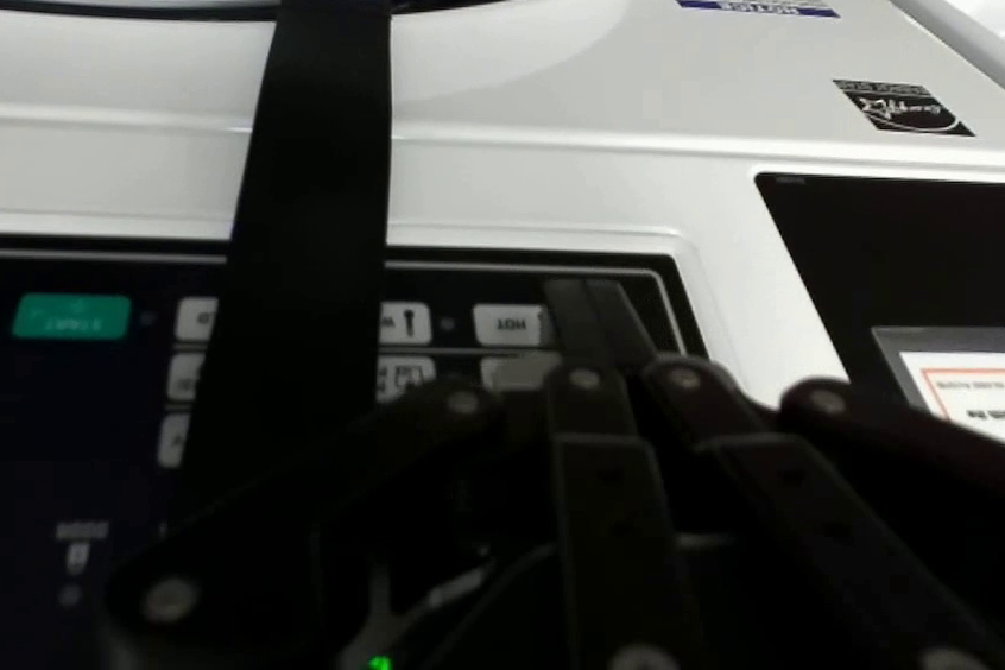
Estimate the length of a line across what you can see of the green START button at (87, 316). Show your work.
Real size ~ 2.4 cm
Endpoints: (15, 315), (130, 318)
Apparent size = sqrt((130 - 15)**2 + (318 - 315)**2) = 115 px
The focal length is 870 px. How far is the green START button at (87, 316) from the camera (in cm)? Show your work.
Depth = focal length * real size / apparent size = 870 * 2.4 / 115 = 18.2 cm
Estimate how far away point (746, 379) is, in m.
0.203
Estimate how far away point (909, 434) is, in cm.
11.2
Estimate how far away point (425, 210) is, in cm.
22.8
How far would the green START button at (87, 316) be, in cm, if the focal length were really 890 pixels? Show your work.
Depth = focal length * real size / apparent size = 890 * 2.4 / 115 = 18.6 cm
